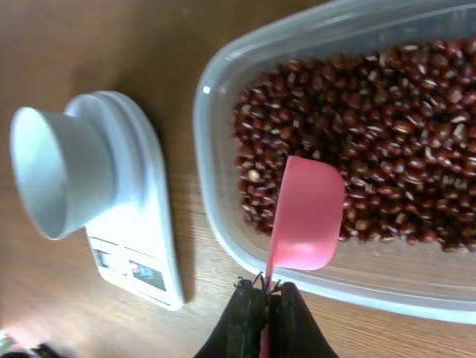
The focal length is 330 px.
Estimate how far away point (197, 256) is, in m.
0.314
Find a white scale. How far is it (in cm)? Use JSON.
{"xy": [131, 240], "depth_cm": 33.6}
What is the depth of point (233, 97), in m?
0.170
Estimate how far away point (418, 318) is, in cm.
19.5
